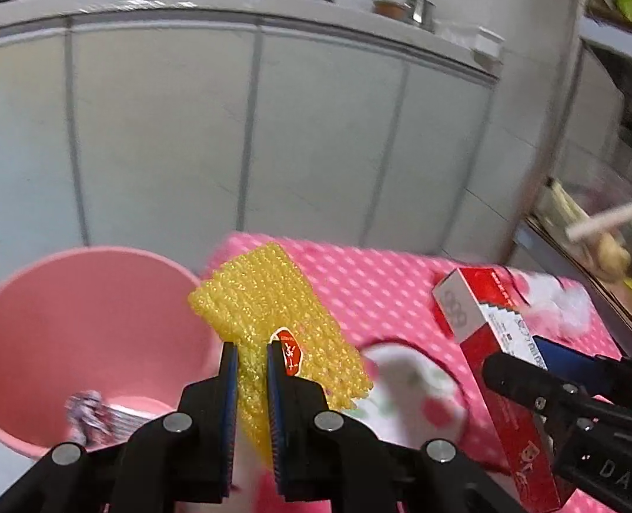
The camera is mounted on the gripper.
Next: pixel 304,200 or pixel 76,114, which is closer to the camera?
pixel 76,114
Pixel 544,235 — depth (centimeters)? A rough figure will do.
53 cm
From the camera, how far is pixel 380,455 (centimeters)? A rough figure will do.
7 cm
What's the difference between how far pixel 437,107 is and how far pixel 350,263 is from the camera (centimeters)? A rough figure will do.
57 cm
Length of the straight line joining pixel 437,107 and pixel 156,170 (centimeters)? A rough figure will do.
77 cm
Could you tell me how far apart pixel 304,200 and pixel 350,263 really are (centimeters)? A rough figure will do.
60 cm
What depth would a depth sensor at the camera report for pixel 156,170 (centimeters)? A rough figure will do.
74 cm
